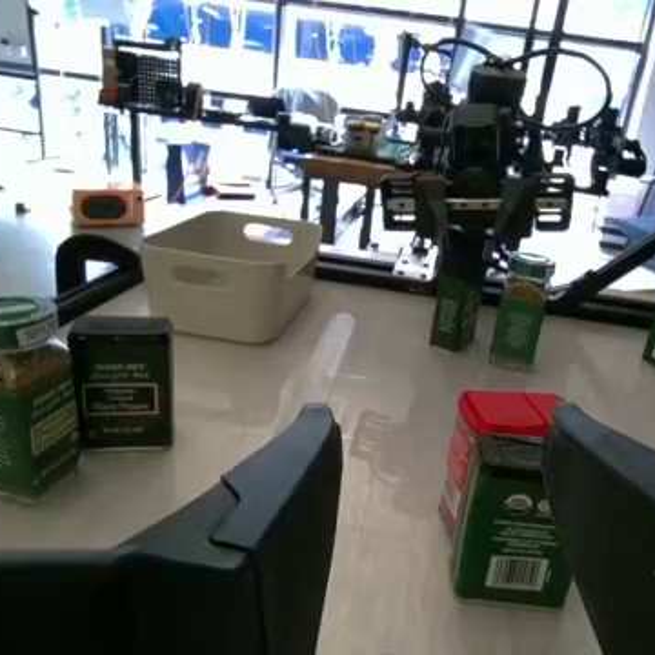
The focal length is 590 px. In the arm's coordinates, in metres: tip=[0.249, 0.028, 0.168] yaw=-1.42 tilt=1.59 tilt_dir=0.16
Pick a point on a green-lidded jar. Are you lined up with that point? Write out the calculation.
Green-lidded jar: at (10, 362)
Spot straight below the gripper: below the image
Gap right in the image ≈ -0.216 m
Gap up in the image ≈ 0.210 m
Image right, in the arm's axes = (cos(yaw), sin(yaw)) = (cos(-1.42), sin(-1.42)) = (0.150, -0.989)
Image up, in the arm's axes = (-sin(yaw), cos(yaw)) = (0.989, 0.150)
Move = gap right × image right + gap up × image up = -0.216 × (0.150, -0.989) + 0.210 × (0.989, 0.150) = (0.175, 0.245) m
Target = tip + move = (0.249, 0.028) + (0.175, 0.245) = (0.424, 0.273) m
Length of the move = √(0.175² + 0.245²) = 0.301 m
Lined up (within 0.02 m)? 0.301 ≥ 0.02, so no
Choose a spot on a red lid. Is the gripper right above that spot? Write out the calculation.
Red lid: at (499, 412)
Spot straight below the gripper: below the image
Gap right in the image ≈ 0.061 m
Gap up in the image ≈ 0.194 m
Image right, in the arm's axes = (cos(yaw), sin(yaw)) = (cos(-1.42), sin(-1.42)) = (0.150, -0.989)
Image up, in the arm's axes = (-sin(yaw), cos(yaw)) = (0.989, 0.150)
Move = gap right × image right + gap up × image up = 0.061 × (0.150, -0.989) + 0.194 × (0.989, 0.150) = (0.201, -0.031) m
Target = tip + move = (0.249, 0.028) + (0.201, -0.031) = (0.450, -0.003) m
Length of the move = √(0.201² + (-0.031)²) = 0.203 m
Lined up (within 0.02 m)? 0.203 ≥ 0.02, so no
